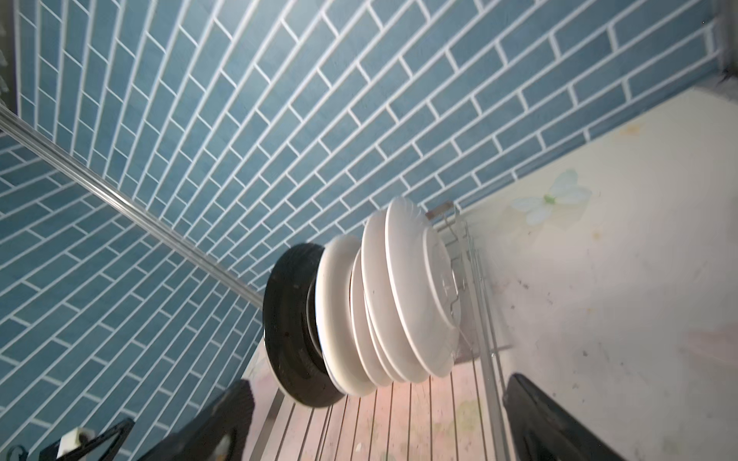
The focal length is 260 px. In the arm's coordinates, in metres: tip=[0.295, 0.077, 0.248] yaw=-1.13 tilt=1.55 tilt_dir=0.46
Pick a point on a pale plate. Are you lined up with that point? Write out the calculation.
Pale plate: pixel (344, 367)
Where the gripper would land if lowered vertically: below the image
Offset right in the image ≈ -0.127 m
Offset up in the image ≈ 0.129 m
Image right, in the arm's axes = (cos(yaw), sin(yaw)) = (cos(-1.13), sin(-1.13)) = (0.427, -0.904)
Image up, in the arm's axes = (-sin(yaw), cos(yaw)) = (0.904, 0.427)
Move = offset right * image right + offset up * image up = -0.127 * (0.427, -0.904) + 0.129 * (0.904, 0.427) = (0.062, 0.170) m
New position = tip + move = (0.295, 0.077) + (0.062, 0.170) = (0.357, 0.247) m
Distance to move = sqrt(0.062^2 + 0.170^2) = 0.181 m
Lined up (within 0.02 m)? 0.181 >= 0.02, so no
